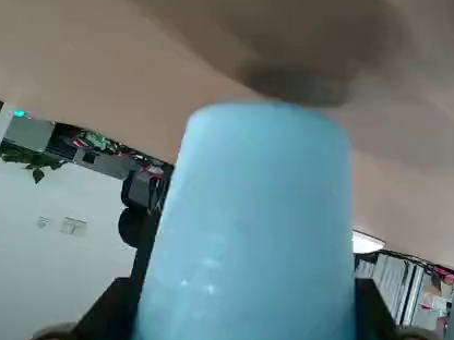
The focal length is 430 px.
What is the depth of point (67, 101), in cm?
36.6
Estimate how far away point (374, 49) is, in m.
0.108
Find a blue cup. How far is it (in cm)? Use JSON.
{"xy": [245, 325], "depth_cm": 10.6}
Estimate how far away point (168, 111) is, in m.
0.268
